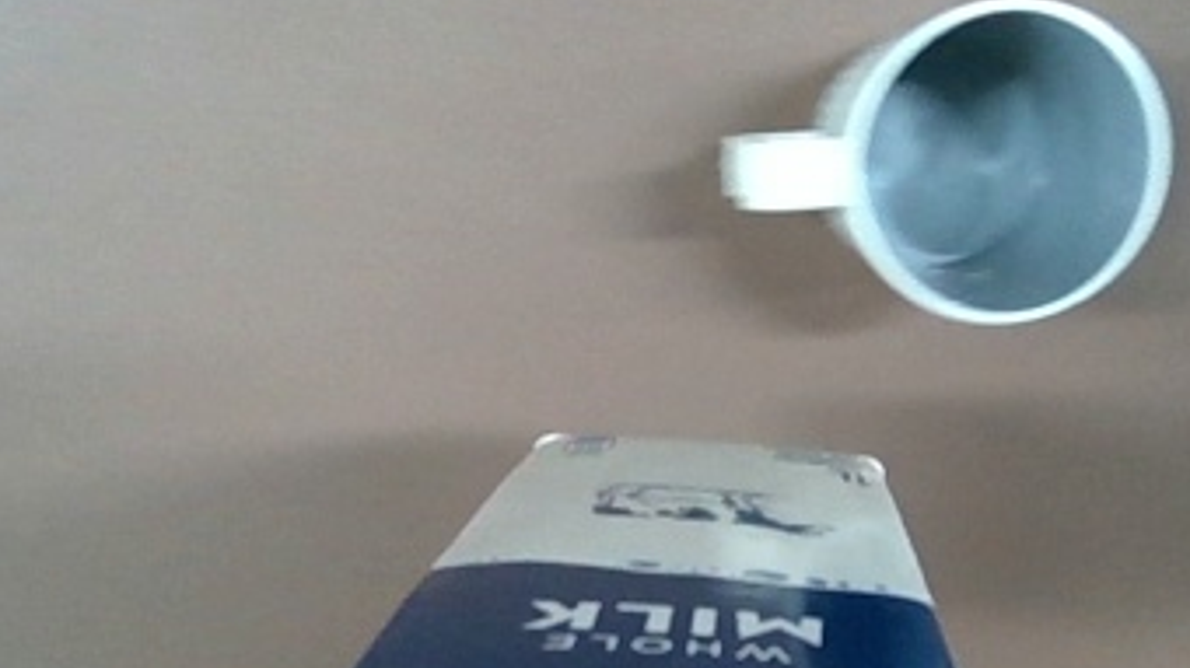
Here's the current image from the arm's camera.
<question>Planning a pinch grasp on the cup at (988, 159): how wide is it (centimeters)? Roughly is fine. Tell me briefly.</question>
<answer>The cup at (988, 159) has a width of 9 cm.</answer>
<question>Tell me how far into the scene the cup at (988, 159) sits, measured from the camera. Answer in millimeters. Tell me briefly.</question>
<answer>The estimated depth of the cup at (988, 159) from the camera is 442 mm.</answer>
